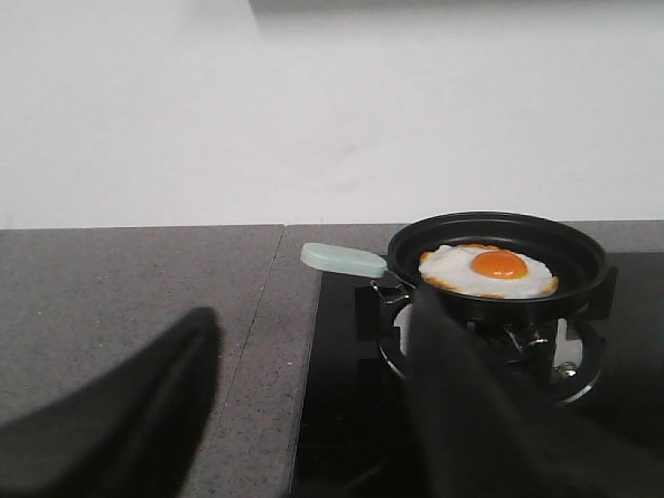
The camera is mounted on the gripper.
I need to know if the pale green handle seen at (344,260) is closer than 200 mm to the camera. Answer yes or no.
no

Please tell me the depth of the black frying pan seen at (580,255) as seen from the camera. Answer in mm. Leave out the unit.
460

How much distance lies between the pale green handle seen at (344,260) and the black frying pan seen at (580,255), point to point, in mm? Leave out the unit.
207

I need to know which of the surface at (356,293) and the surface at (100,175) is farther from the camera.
surface at (100,175)

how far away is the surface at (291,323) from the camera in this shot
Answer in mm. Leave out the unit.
525

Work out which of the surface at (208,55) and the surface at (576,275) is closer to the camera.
surface at (576,275)

